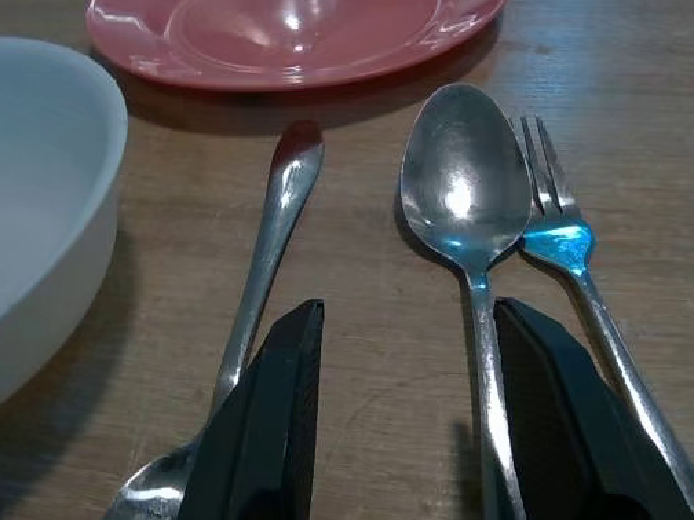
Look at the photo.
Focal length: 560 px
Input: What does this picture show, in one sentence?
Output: It shows a gripper's dark fingers over a wooden surface with metal cutlery, a pink plate and a white bowl.
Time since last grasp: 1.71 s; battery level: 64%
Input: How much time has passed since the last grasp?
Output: 1.71 s have passed since the last grasp.
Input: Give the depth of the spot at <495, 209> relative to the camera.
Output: Depth: 165 millimeters.
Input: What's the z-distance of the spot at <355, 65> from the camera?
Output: About 214 millimeters from the camera.
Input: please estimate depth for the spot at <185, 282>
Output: It's 169 millimeters away.
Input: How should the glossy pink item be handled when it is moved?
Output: Hold it by the rim, keep it level, and set it down gently so it doesn't chip or break.
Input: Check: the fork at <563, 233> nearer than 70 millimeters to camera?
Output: No.
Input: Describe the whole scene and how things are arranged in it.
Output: Shiny metal cutlery lies on a wooden surface, with a spoon and a fork close together on the right and another utensil on the left. A pink plate sits at the top and part of a white bowl shows at the left edge. Two dark gripper fingers reach in from the bottom.
